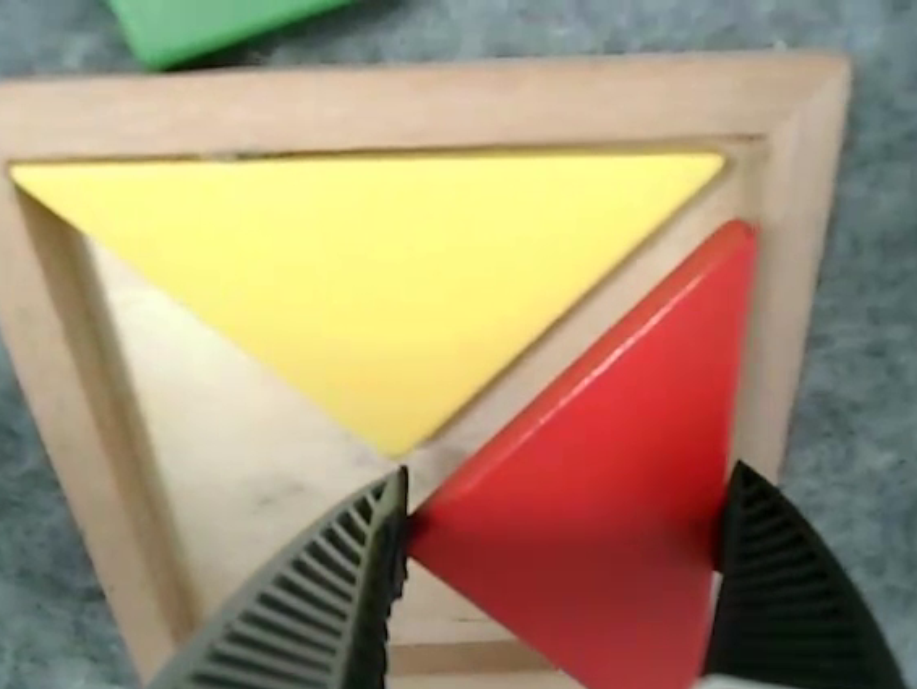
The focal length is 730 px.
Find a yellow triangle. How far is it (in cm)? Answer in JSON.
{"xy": [386, 279], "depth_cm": 11.1}
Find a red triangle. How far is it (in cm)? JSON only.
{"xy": [574, 527], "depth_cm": 11.9}
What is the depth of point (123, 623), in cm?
14.2
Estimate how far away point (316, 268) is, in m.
0.11
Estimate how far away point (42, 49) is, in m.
0.10
